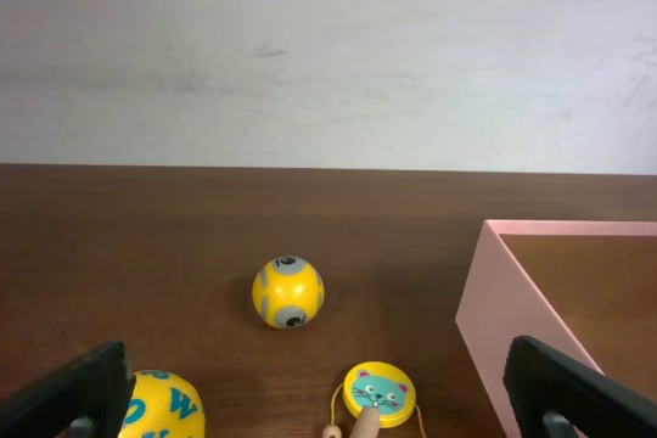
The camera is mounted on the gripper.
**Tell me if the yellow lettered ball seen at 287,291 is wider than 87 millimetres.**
No.

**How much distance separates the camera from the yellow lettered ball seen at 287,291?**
From the viewpoint of this photo, the yellow lettered ball seen at 287,291 is 305 millimetres away.

